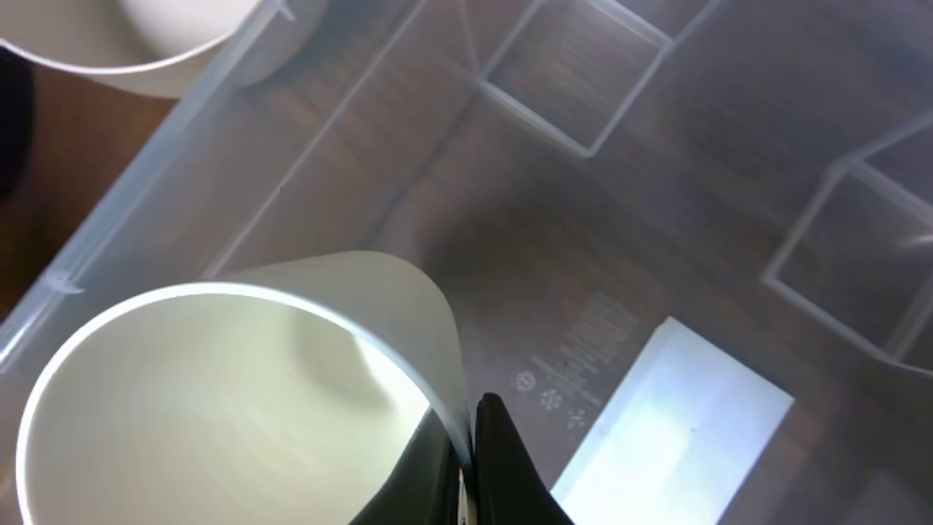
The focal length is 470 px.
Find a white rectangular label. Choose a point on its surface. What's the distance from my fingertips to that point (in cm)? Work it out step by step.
Where the fingertips would meet: at (461, 434), depth ≈ 9.5 cm
White rectangular label: at (684, 414), depth ≈ 22.4 cm
Ahead = object depth - fingertip depth = 22.4 - 9.5 = 12.9 cm
Right of the fingertips ≈ 10.6 cm
Down from the fingertips ≈ 3.9 cm
Total distance = √(ahead² + right² + down²) = √(12.9² + 10.6² + 3.9²) = 17.1 cm
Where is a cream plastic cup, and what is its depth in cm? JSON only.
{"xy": [217, 394], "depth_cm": 12.5}
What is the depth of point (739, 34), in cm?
24.4
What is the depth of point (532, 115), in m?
0.243
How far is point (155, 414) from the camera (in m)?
0.110
